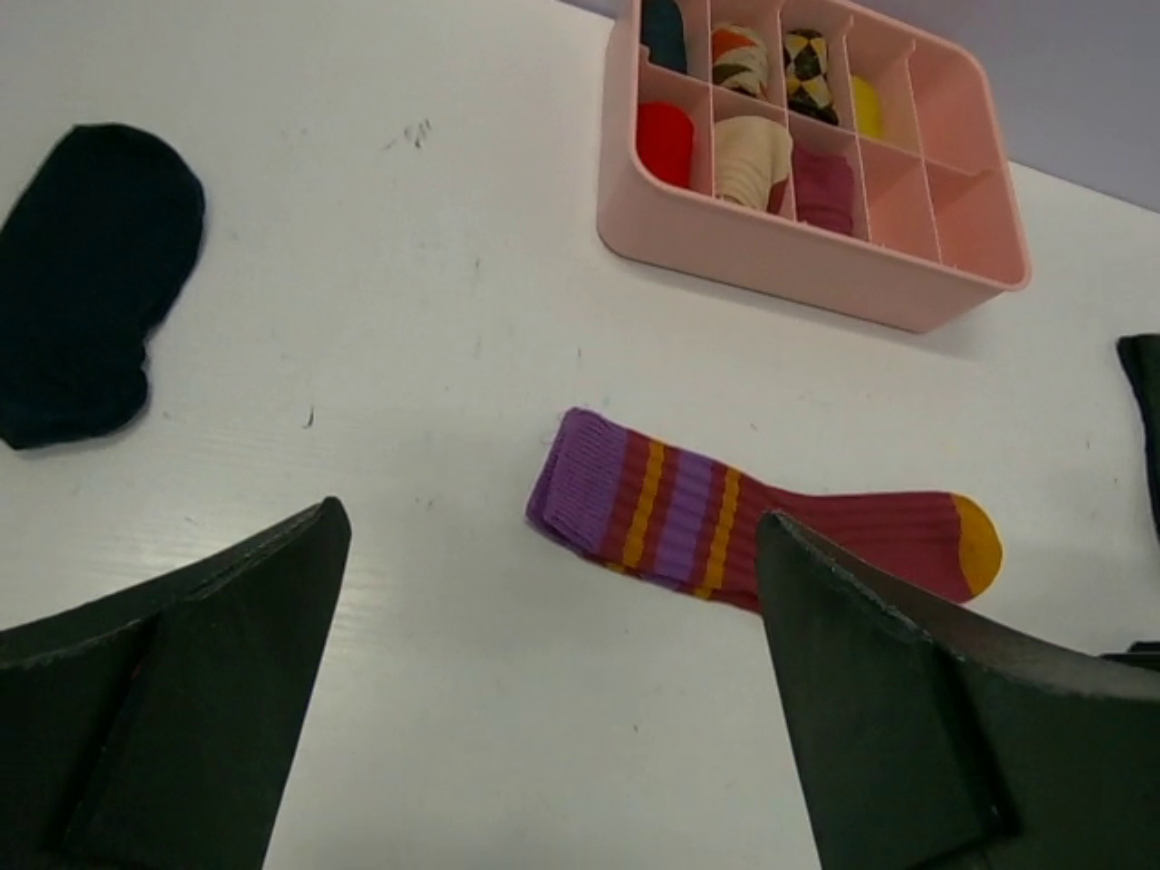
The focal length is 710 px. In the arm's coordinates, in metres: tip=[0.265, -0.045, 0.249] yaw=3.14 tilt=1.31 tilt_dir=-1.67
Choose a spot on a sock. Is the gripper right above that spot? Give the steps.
Sock: pixel (102, 234)
Where the gripper would land: (410, 652)
Offset right in the picture ≈ -0.184 m
Offset up in the picture ≈ 0.200 m
Picture right, in the arm's axes = (cos(yaw), sin(yaw)) = (cos(3.14), sin(3.14)) = (-1.000, 0.002)
Picture up, in the arm's axes = (-sin(yaw), cos(yaw)) = (-0.002, -1.000)
Move = offset right × picture right + offset up × picture up = -0.184 × (-1.000, 0.002) + 0.200 × (-0.002, -1.000) = (0.184, -0.200) m
Target = tip + move = (0.265, -0.045) + (0.184, -0.200) = (0.449, -0.245) m
Length of the move = √(0.184² + (-0.200)²) = 0.272 m
Lined up (within 0.02 m)? 0.272 ≥ 0.02, so no
